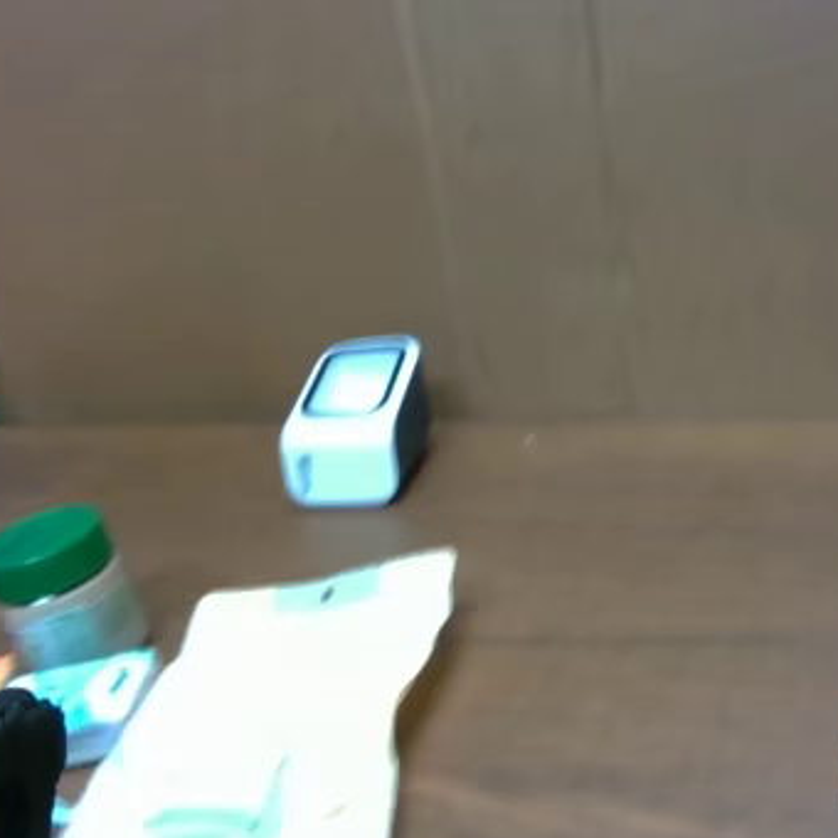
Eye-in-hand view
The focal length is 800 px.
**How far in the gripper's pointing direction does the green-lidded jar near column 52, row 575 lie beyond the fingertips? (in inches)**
10.8

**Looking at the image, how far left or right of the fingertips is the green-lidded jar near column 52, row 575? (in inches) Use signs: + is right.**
-8.6

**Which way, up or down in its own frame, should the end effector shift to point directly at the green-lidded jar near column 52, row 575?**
down

